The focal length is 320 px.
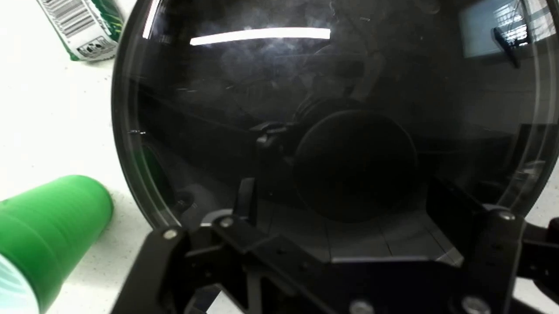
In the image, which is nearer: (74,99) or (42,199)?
(42,199)

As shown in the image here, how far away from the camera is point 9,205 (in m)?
0.206

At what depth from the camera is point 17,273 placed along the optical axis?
17.1 cm

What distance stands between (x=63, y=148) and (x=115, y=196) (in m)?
0.058

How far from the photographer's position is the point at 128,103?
0.670 feet

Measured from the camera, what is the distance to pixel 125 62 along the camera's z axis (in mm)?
192

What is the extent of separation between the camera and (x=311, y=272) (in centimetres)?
8.1

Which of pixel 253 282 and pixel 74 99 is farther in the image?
pixel 74 99

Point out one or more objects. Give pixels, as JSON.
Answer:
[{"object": "knob", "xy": [356, 157]}]

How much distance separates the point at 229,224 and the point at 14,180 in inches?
11.03

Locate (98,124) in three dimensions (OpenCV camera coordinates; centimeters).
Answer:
(-15.3, -2.4, 26.5)

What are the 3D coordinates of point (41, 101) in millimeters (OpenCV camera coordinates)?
(-196, -42, 259)

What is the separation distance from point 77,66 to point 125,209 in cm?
12.9

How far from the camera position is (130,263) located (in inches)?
12.23

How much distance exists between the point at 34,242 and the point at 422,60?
28.8 cm

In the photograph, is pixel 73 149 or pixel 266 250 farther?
pixel 73 149

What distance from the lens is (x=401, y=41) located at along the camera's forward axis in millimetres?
239

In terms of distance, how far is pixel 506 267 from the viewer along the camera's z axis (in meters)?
0.081
